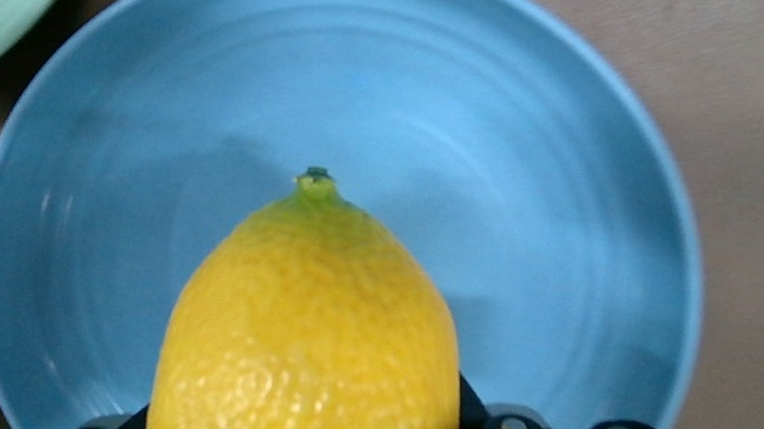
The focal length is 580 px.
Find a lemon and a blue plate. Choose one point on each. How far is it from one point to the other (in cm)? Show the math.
Lemon: pixel (306, 388), depth ≈ 8.9 cm
Blue plate: pixel (465, 118), depth ≈ 15.9 cm
Gap across the image ≈ 6.0 cm
Depth gap = 15.9 − 8.9 = 7.0 cm
Total distance = √(gap across the image² + depth gap²) = √(6.0² + 7.0²) = 9.2 cm
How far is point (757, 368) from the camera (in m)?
0.183
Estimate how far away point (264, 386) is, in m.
0.089
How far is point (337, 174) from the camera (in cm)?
16.7
